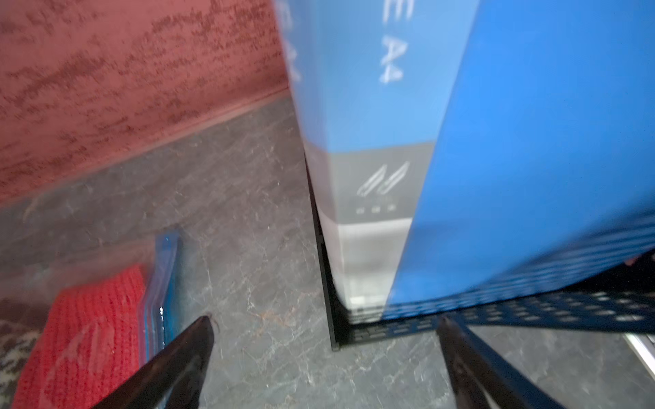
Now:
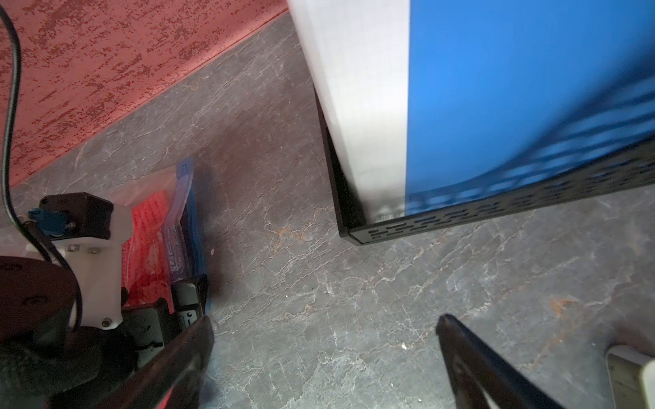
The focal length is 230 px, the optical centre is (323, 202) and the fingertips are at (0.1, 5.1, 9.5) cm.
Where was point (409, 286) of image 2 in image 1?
[383, 376]
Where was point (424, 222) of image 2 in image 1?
[401, 326]
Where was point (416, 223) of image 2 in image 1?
[393, 326]
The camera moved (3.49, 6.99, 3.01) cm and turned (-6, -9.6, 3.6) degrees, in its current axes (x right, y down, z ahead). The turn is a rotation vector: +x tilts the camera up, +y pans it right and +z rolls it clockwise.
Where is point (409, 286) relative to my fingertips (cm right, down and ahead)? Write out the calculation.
Match in image 1: (383, 376)
Lens distortion: small, but non-square pixels can throw off triangulation
Estimated depth ~ 22.3 cm
Right of the camera ~ 8.4 cm
Down from the camera ~ 7.6 cm
Offset = (right, down, depth) - fingertips = (8.4, 7.6, 22.3) - (0.1, 5.1, 9.5) = (8.3, 2.5, 12.8) cm
If I closed now, would that point be between the fingertips? no
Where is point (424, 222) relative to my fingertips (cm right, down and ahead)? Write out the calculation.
Match in image 1: (401, 326)
Lens distortion: small, but non-square pixels can throw off triangulation
Estimated depth ~ 19.0 cm
Right of the camera = (x - centre x) * depth / focal length = (424 - 323) * 19.0 / 230 = 8.3 cm
Down from the camera = (y - centre y) * depth / focal length = (222 - 202) * 19.0 / 230 = 1.7 cm
Offset = (right, down, depth) - fingertips = (8.3, 1.7, 19.0) - (0.1, 5.1, 9.5) = (8.2, -3.4, 9.5) cm
If I closed now, would that point be between the fingertips? no
